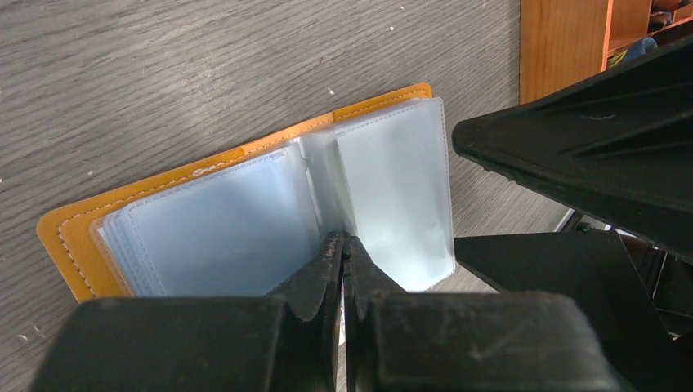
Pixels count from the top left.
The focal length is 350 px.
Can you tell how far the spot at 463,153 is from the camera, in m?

0.117 m

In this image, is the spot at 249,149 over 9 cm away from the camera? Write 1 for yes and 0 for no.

1

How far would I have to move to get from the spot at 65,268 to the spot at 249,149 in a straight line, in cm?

6.1 cm

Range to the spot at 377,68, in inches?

6.1 in

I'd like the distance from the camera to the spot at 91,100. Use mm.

93 mm

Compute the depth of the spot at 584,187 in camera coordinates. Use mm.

91 mm

